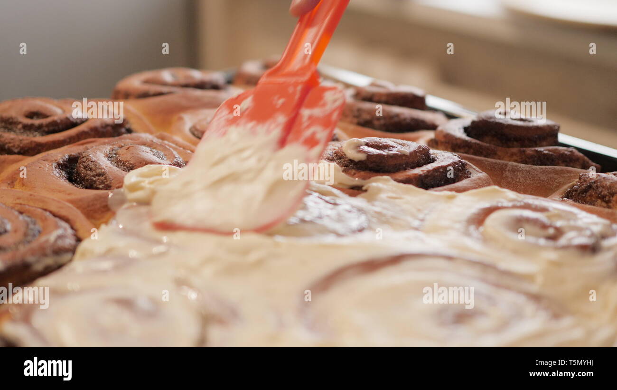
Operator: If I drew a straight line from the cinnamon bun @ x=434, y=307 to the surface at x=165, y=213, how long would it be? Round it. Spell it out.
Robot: ten centimetres
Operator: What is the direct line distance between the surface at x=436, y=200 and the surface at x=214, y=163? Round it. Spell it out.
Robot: eight centimetres
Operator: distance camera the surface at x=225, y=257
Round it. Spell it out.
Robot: thirty-one centimetres
